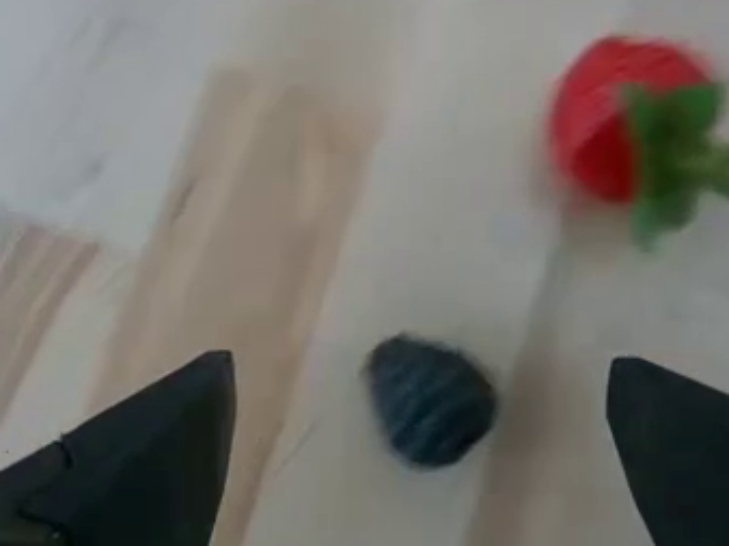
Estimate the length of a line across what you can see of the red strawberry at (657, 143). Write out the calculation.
True span ≈ 3.5 cm
Edge pixels: (576, 62), (702, 188)
Span in the image = √((702 − 576)² + (188 − 62)²) = 178 px
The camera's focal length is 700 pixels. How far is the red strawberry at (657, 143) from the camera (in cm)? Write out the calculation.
Depth = focal length × true span ÷ span in the image = 700 × 3.5 ÷ 178 = 13.8 cm
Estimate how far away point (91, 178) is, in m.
0.165
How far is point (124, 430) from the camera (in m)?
0.077
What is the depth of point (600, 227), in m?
0.151
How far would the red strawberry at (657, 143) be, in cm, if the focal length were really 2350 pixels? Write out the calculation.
Depth = focal length × true span ÷ span in the image = 2350 × 3.5 ÷ 178 = 46.2 cm
